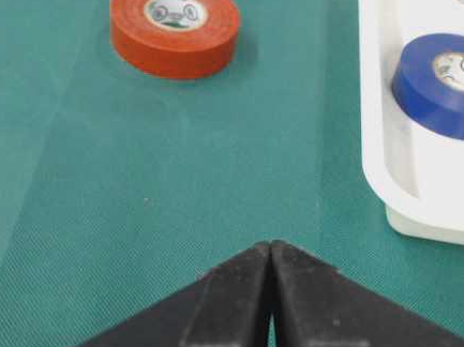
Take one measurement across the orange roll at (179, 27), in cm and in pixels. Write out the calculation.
Actual size ≈ 7.0 cm
Edges: (110, 27), (238, 27)
Apparent size = 238 - 110 = 128 px
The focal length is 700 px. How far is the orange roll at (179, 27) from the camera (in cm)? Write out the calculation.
Depth = focal length * actual size / apparent size = 700 * 7.0 / 128 = 38.3 cm
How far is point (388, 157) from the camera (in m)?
0.358
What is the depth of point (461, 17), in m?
0.427
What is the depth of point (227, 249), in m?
0.310
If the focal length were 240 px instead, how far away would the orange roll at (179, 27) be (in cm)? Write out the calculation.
Depth = focal length * actual size / apparent size = 240 * 7.0 / 128 = 13.1 cm
